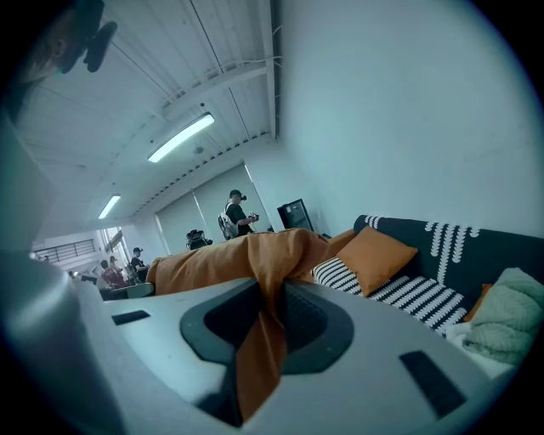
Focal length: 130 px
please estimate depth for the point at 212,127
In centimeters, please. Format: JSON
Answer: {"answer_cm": 189}
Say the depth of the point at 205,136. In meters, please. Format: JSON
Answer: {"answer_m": 2.01}
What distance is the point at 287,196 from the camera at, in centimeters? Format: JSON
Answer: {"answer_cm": 289}
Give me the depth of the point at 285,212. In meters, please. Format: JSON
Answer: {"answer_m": 2.32}
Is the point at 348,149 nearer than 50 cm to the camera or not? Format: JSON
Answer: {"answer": false}
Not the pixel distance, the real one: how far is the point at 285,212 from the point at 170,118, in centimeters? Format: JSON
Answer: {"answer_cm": 237}
